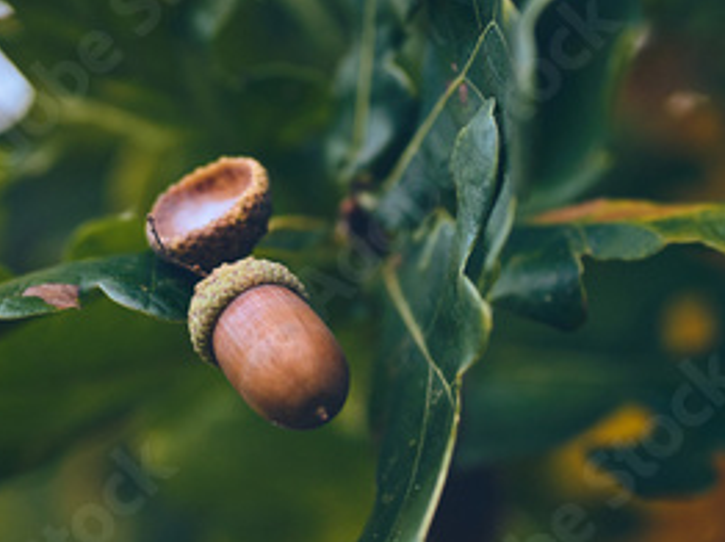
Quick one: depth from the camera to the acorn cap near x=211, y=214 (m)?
about 0.247 m

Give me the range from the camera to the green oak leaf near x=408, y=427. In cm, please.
about 22.5 cm

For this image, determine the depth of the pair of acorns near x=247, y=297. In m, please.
about 0.235 m

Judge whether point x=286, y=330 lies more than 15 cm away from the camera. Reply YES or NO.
YES

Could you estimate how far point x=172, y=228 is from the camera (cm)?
about 24.4 cm

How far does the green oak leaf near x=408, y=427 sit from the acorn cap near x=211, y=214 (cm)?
about 4.6 cm

